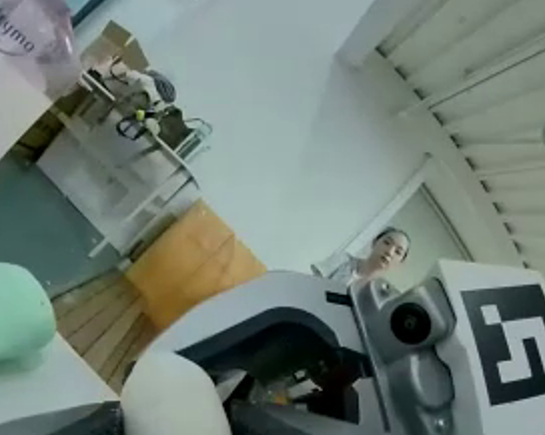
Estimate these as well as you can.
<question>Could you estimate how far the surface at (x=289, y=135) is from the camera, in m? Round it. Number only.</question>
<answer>2.41</answer>
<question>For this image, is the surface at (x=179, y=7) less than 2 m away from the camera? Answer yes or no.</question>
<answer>No</answer>
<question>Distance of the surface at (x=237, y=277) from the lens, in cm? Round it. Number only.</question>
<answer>204</answer>
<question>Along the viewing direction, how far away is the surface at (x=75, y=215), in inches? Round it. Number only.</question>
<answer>68</answer>
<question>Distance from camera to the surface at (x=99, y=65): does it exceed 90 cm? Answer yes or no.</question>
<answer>Yes</answer>
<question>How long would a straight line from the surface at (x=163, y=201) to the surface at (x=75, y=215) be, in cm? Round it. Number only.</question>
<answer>62</answer>
